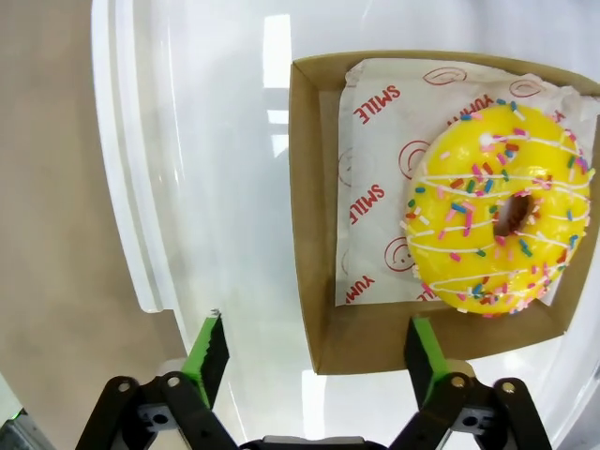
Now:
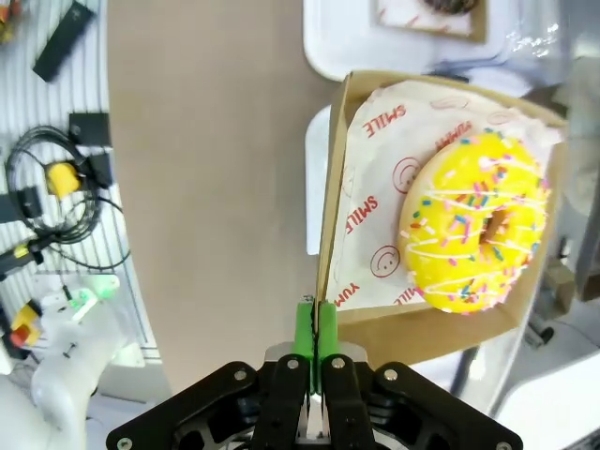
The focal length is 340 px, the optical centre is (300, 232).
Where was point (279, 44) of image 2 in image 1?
out of view
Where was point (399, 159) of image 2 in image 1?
moved
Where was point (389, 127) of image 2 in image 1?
moved
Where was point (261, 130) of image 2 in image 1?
[48, 37]
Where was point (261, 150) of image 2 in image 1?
[48, 77]
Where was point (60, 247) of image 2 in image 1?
out of view
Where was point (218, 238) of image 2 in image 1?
[25, 266]
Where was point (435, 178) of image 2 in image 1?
moved
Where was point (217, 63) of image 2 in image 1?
out of view
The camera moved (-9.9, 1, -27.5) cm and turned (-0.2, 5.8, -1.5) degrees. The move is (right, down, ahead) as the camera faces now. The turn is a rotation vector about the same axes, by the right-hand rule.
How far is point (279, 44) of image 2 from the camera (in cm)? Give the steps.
In image 1: out of view, so can't triangulate
Estimated depth: about 34.6 cm
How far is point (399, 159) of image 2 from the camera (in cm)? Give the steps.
In image 1: it moved, so can't triangulate
Estimated depth: about 14.2 cm
